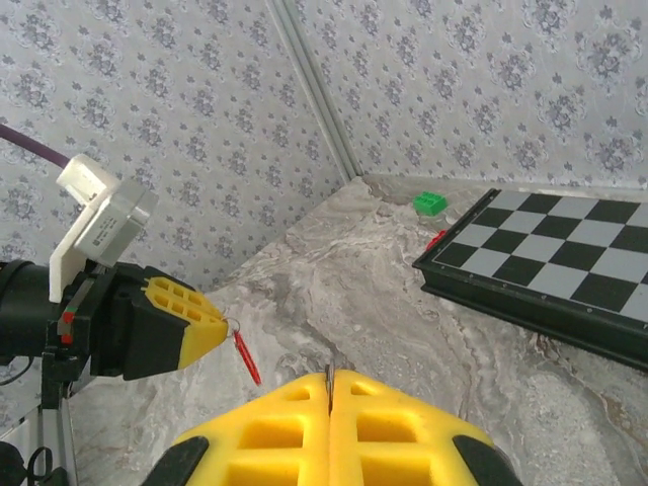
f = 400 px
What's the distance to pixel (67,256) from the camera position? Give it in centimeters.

Maybe 21.8 cm.

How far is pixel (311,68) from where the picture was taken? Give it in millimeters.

I'd say 842 mm.

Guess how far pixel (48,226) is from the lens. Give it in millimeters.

Estimated at 635 mm.

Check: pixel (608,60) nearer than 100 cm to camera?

Yes.

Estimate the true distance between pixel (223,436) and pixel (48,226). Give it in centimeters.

Around 71.8 cm.

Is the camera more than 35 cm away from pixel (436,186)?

Yes.

